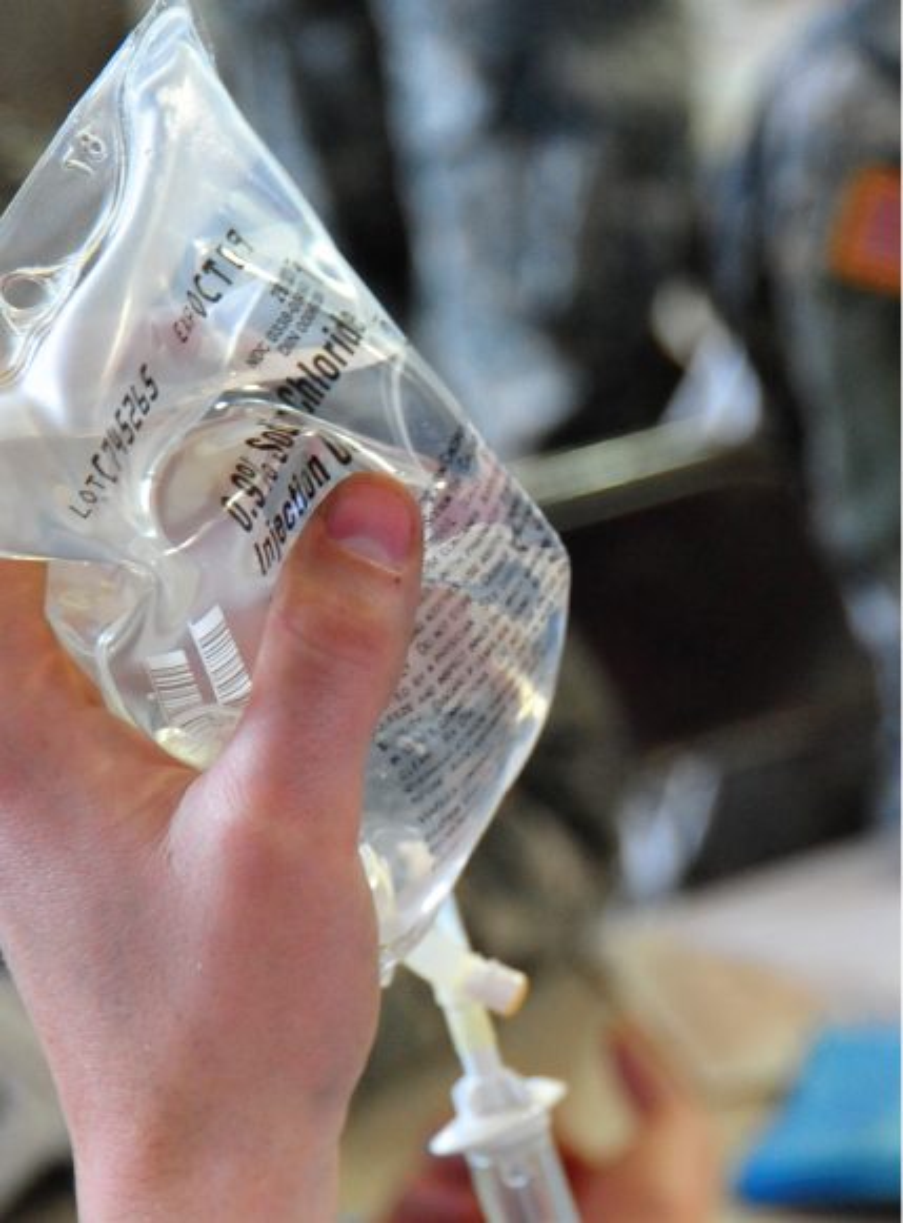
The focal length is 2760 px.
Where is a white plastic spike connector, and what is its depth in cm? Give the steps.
Position in the image: (497, 1114)
Opposite edges: (430, 1144), (563, 1085)
Size in the image = sqrt((563 - 430)^2 + (1144 - 1085)^2) = 145 px
Actual size ≈ 2.6 cm
Depth = focal length * actual size / size in the image = 2760 * 2.6 / 145 = 49.5 cm
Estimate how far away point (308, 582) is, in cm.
43.4
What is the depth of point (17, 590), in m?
0.452
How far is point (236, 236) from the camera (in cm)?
43.8
